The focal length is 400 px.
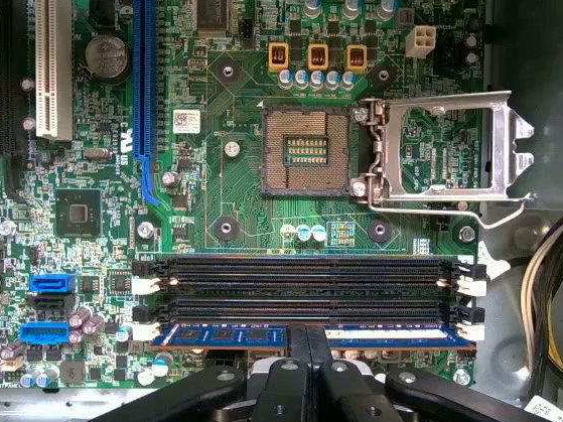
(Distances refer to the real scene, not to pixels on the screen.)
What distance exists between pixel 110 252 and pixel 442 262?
0.162 metres

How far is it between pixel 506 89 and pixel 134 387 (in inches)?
9.22

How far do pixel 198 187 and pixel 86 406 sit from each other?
131 millimetres

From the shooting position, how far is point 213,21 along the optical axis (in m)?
0.191

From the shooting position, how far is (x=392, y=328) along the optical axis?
0.184m

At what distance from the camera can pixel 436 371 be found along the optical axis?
0.201m

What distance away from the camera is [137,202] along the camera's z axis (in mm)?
193

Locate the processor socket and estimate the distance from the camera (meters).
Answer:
(302,150), 0.194 meters

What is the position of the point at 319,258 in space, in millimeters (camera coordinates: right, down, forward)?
(18, 23, 192)

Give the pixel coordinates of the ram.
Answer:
(228, 335)

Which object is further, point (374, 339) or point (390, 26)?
point (390, 26)

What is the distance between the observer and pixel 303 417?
89 mm

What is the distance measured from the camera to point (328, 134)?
193 mm

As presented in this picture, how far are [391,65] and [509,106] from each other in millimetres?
59

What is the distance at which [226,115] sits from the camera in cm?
19.3

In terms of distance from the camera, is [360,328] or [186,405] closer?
[186,405]

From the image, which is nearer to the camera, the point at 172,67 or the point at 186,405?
the point at 186,405

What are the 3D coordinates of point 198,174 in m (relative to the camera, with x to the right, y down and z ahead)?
(-0.040, -0.018, 0.194)

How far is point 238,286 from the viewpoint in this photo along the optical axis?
7.51 inches
